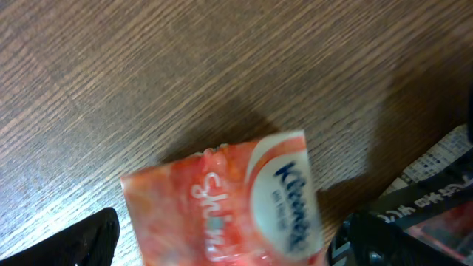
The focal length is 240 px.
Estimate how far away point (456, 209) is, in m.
0.091
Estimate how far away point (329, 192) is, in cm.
11.6
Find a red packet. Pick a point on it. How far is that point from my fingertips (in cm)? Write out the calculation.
Where the fingertips would meet: pixel (233, 220), depth ≈ 9.5 cm
Red packet: pixel (222, 204), depth ≈ 8.6 cm
Ahead = object depth - fingertip depth = 8.6 - 9.5 = -0.9 cm
Right of the fingertips ≈ -0.4 cm
Down from the fingertips ≈ -0.9 cm
Total distance = √(ahead² + right² + down²) = √((-0.9)² + (-0.4)² + (-0.9)²) = 1.3 cm
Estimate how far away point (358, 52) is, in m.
0.113
